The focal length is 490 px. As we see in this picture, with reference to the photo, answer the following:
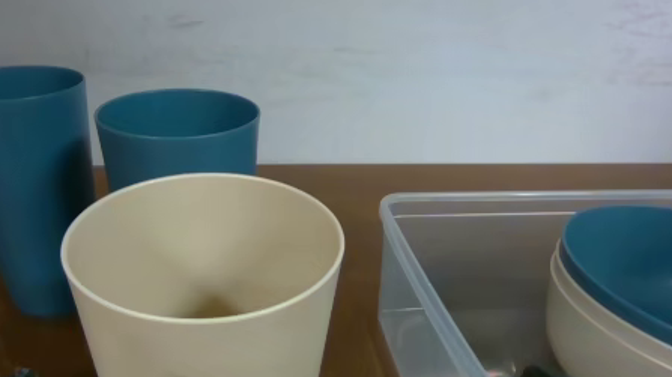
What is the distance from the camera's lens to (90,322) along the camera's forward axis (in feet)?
0.449

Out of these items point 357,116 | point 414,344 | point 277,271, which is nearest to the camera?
point 277,271

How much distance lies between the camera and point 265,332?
137 mm

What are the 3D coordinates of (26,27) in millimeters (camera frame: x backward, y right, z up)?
(-520, -344, 180)

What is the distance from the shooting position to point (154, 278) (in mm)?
197

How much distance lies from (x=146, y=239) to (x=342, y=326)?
0.723ft

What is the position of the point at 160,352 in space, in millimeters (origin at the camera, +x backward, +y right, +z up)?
(-131, -50, -46)

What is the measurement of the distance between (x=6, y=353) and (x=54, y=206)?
0.361ft

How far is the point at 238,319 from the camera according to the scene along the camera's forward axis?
0.130 metres

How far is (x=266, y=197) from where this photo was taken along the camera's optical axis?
194 mm

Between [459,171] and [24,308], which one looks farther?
[459,171]

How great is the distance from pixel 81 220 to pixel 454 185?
0.535 meters

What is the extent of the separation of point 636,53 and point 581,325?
53.0cm

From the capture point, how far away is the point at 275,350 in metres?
0.142

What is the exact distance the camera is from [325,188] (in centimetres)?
59.2

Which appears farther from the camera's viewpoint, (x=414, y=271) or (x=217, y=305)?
(x=414, y=271)

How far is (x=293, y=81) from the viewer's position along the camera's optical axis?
61.1 cm

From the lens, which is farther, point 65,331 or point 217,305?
point 65,331

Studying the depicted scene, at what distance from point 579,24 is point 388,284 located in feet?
1.615

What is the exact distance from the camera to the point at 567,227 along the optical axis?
1.101 feet

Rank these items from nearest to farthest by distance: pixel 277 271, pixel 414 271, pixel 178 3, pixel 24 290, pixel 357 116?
1. pixel 277 271
2. pixel 414 271
3. pixel 24 290
4. pixel 178 3
5. pixel 357 116

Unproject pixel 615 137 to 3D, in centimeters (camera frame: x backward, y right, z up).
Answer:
(-74.3, 39.8, 7.1)

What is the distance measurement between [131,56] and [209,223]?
0.437 meters
